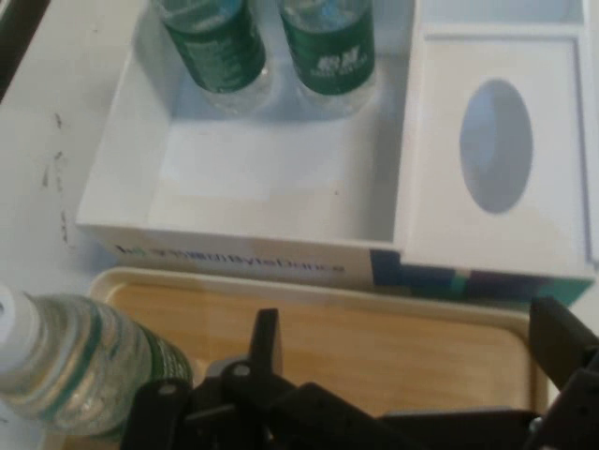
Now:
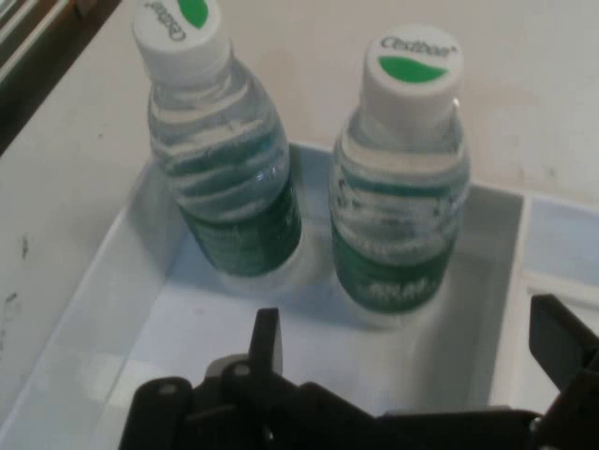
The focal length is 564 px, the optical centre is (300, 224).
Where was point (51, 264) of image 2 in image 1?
[81, 128]
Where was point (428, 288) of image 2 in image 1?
[361, 58]
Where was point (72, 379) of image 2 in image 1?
[120, 172]
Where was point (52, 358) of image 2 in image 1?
[104, 148]
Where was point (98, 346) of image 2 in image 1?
[133, 154]
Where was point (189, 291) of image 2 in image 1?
[191, 123]
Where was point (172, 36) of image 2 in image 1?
out of view
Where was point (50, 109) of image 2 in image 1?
[51, 19]
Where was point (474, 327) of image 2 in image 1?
hidden
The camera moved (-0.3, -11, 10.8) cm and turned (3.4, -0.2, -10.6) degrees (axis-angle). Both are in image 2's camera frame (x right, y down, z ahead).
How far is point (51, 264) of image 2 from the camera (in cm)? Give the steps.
In image 1: (81, 128)
Lens distortion: small
With the camera's turn undone = (81, 128) rotated by (-3.4, 0.2, 10.6) degrees = (104, 124)
Parallax in y = 124 − 264 = -140 px
Pixels from centre = 124 − 224 = -100 px
Depth = (focal length × move down − pixels from centre × move ahead) / parallax = (564 × (-11) − (-100) × 10.8) / (-140) = (-6204 − (-1080)) / (-140) = -5124 / (-140) = 36.6 cm
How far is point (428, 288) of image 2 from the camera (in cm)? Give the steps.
In image 1: (361, 58)
Lens distortion: small
With the camera's turn undone = (361, 58) rotated by (-3.4, 0.2, 10.6) degrees = (388, 107)
Parallax in y = 107 − 288 = -181 px
Pixels from centre = 107 − 224 = -117 px
Depth = (focal length × move down − pixels from centre × move ahead) / parallax = (564 × (-11) − (-117) × 10.8) / (-181) = (-6204 − (-1263.6)) / (-181) = -4940.4 / (-181) = 27.3 cm
